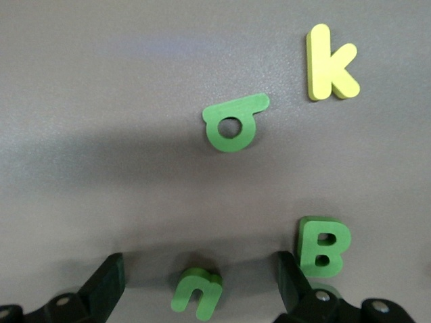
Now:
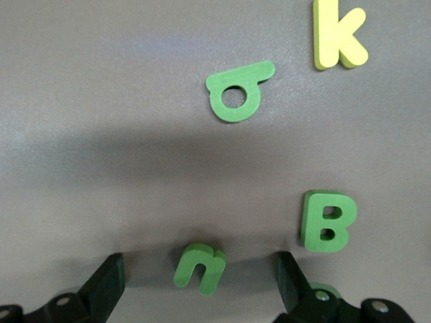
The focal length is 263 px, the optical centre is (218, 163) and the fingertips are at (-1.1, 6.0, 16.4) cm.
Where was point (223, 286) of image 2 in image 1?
[221, 308]
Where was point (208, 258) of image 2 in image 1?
[205, 284]
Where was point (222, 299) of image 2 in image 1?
[220, 318]
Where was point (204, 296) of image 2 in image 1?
[202, 320]
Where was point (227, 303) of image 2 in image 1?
out of view
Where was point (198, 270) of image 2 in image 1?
[195, 296]
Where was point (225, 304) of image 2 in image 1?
out of view
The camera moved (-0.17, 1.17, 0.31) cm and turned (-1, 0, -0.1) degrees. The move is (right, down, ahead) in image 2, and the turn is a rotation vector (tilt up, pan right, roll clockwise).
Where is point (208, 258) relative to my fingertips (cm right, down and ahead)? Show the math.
Same point in image 1: (205, 284)
Lens distortion: small
Corrected for the turn = (205, 284) rotated by (1, 0, 0.1) degrees = (205, 278)
Disparity in y = 278 - 258 = 20 px
Pixels from centre = 278 - 163 = 115 px
Depth = (focal length * move down - pixels from centre * move ahead) / disparity = (263 * 1.17 - 115 * 0.31) / 20 = (307.71 - 35.65) / 20 = 272.06 / 20 = 13.6 cm
Right of the camera = (x - centre x) * depth / focal length = (208 - 218) * 13.6 / 263 = -0.5 cm
Down from the camera = (y - centre y) * depth / focal length = (258 - 163) * 13.6 / 263 = 4.9 cm
Offset = (right, down, depth) - fingertips = (-0.5, 4.9, 13.6) - (-1.1, 6.0, 16.4) = (0.6, -1.1, -2.8) cm
Between the fingers? maybe
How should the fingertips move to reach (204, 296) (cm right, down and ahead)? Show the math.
Same point in image 1: (202, 320)
Lens distortion: small
Corrected for the turn = (202, 320) rotated by (1, 0, 0.1) degrees = (202, 314)
Disparity in y = 314 - 296 = 18 px
Pixels from centre = 314 - 163 = 151 px
Depth = (focal length * move down - pixels from centre * move ahead) / disparity = (263 * 1.17 - 151 * 0.31) / 18 = (307.71 - 46.81) / 18 = 260.9 / 18 = 14.5 cm
Right of the camera ≈ -0.7 cm
Down from the camera ≈ 7.5 cm
Offset = (right, down, depth) - fingertips = (-0.7, 7.5, 14.5) - (-1.1, 6.0, 16.4) = (0.4, 1.5, -1.9) cm
Between the fingers? maybe
